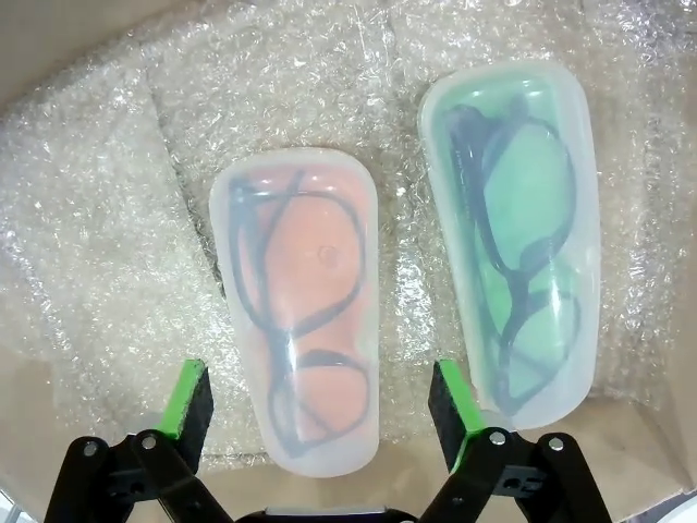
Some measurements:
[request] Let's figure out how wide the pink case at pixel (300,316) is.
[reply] 6.6 centimetres
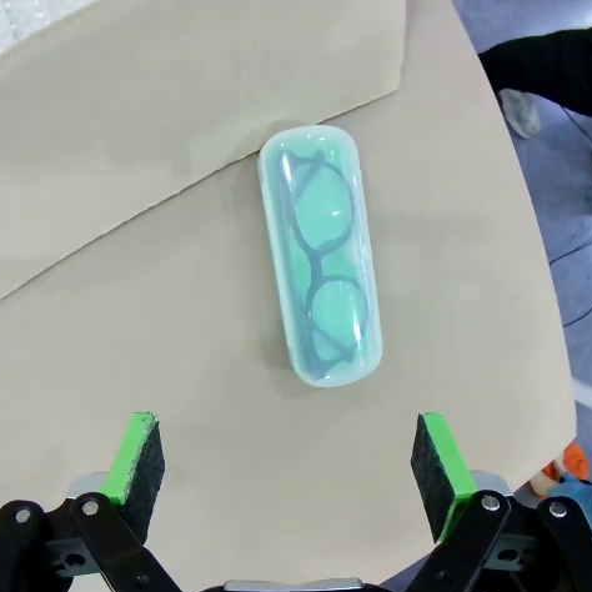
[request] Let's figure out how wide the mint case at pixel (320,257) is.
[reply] 6.2 centimetres
